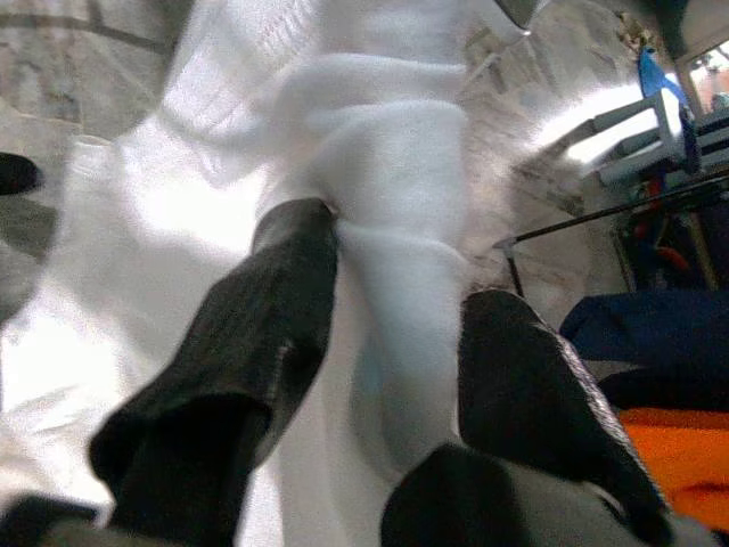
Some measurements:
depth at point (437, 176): 8 centimeters
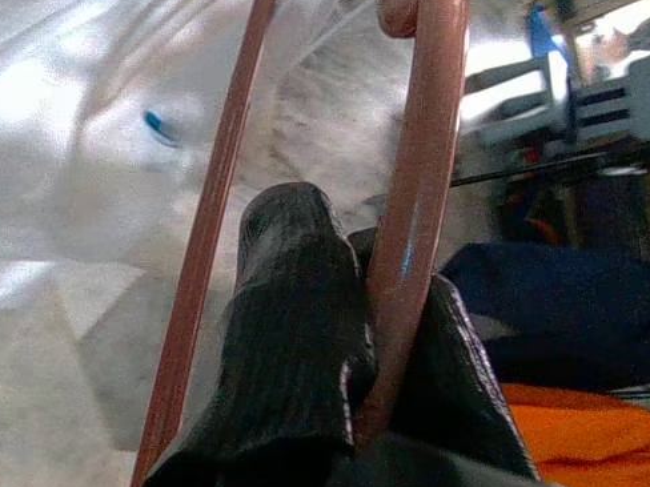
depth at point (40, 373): 78 centimeters
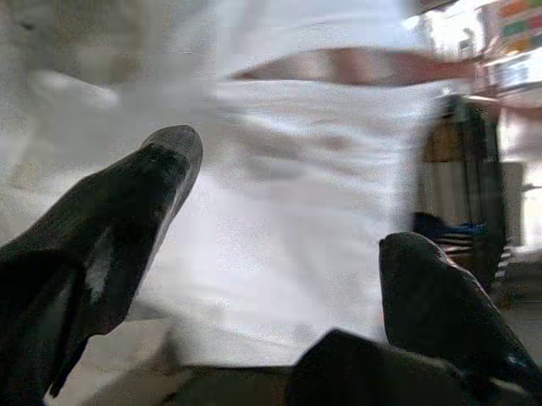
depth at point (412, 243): 9 centimeters
